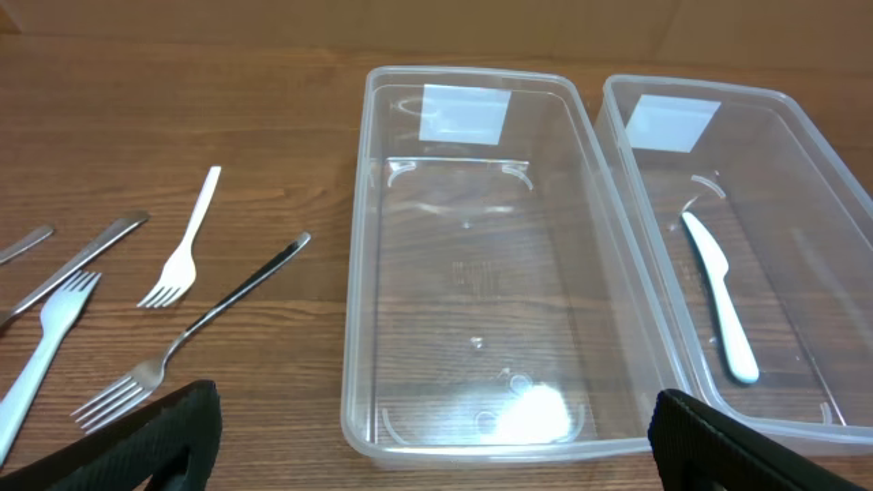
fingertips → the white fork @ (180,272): 334 millimetres.
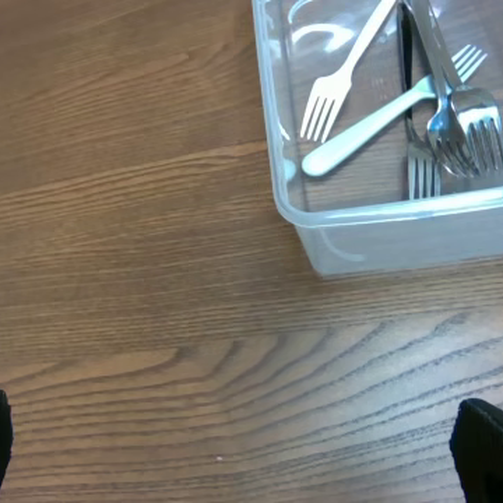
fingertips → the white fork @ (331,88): 303 millimetres.
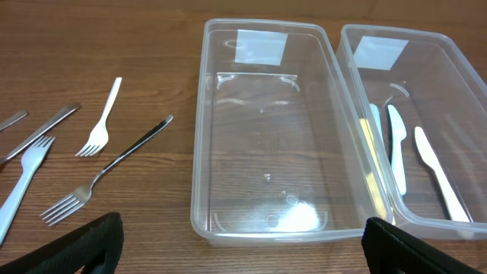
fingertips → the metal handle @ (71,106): 393 millimetres.
